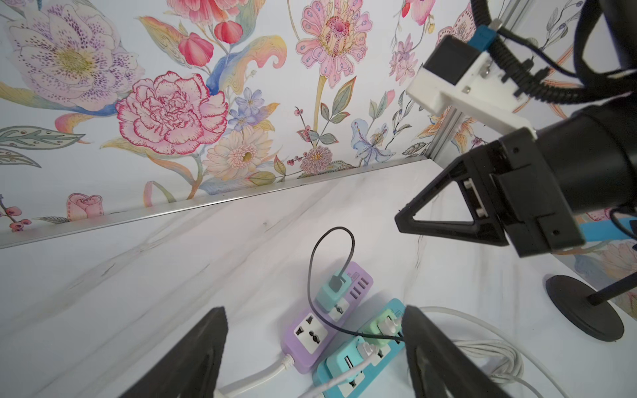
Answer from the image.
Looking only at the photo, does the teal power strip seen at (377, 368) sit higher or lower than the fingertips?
In the photo, the teal power strip seen at (377, 368) appears lower than the fingertips.

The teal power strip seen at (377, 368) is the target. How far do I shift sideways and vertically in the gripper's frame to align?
Shift 75 millimetres right and 212 millimetres down.

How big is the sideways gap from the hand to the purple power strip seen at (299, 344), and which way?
19 millimetres left, approximately.

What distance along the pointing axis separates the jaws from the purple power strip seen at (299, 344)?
About 104 millimetres.

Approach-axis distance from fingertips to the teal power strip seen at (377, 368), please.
Roughly 90 millimetres.

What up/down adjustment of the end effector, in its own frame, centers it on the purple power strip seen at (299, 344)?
Move 191 millimetres down.

